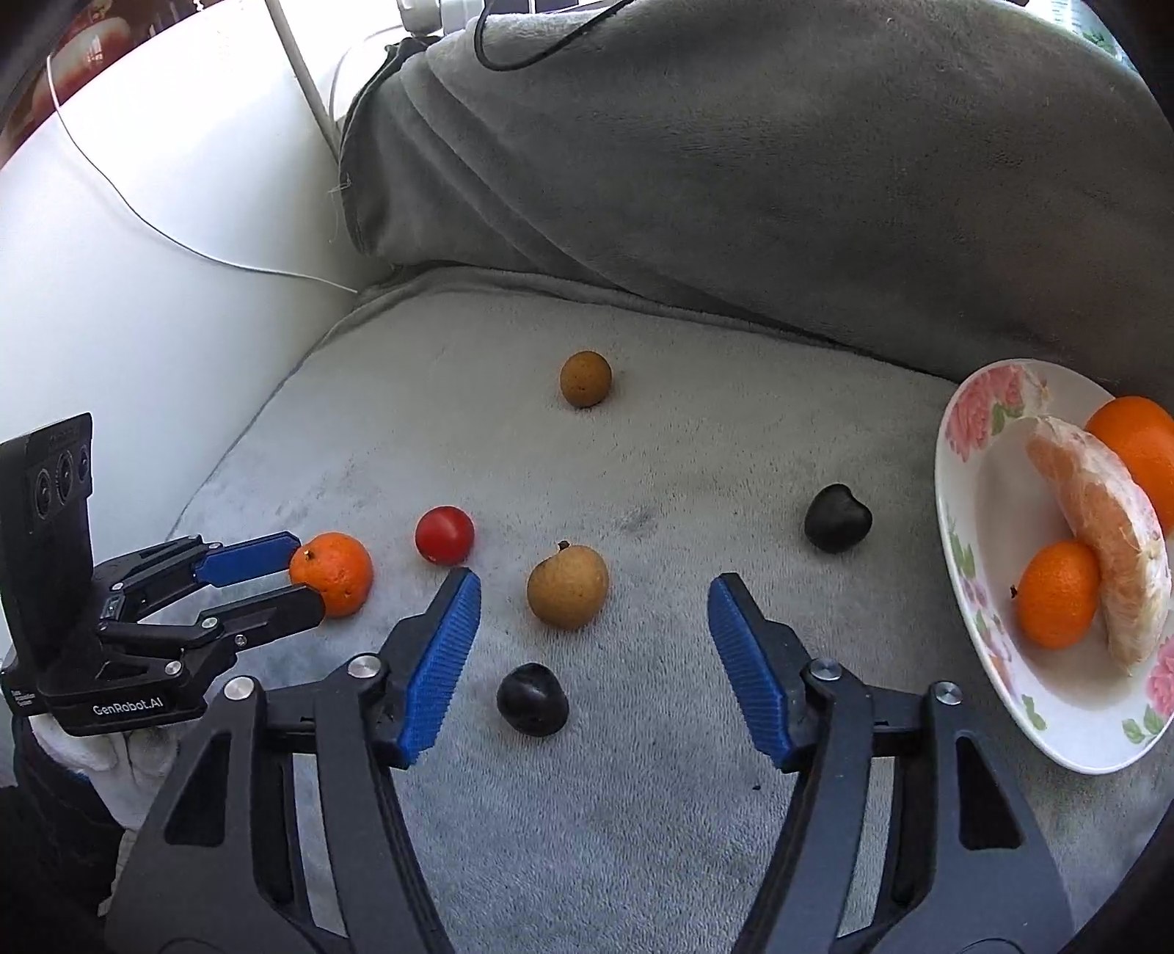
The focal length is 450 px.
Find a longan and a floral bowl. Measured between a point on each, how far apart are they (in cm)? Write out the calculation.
Longan: pixel (567, 590), depth ≈ 14.1 cm
Floral bowl: pixel (975, 418), depth ≈ 13.0 cm
Difference in the image plane ≈ 17.0 cm
Depth difference = 14.1 - 13.0 = 1.1 cm
Straight-line distance = √(difference in the image plane² + depth difference²) = √(17.0² + 1.1²) = 17.0 cm
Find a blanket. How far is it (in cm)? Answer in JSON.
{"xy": [661, 808], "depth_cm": 10.7}
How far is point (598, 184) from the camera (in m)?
0.200
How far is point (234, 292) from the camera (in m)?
0.282
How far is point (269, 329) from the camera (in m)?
0.324
